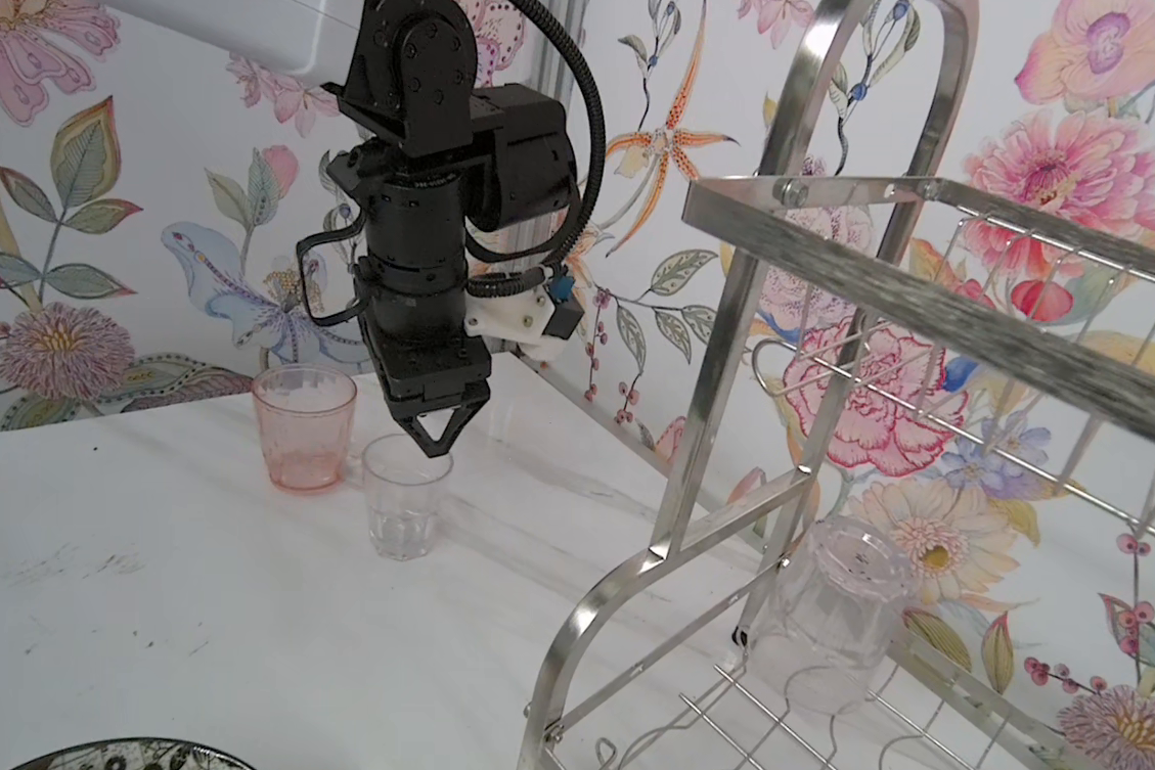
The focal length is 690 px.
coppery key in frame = No
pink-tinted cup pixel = <303, 443>
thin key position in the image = Not found
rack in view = Yes
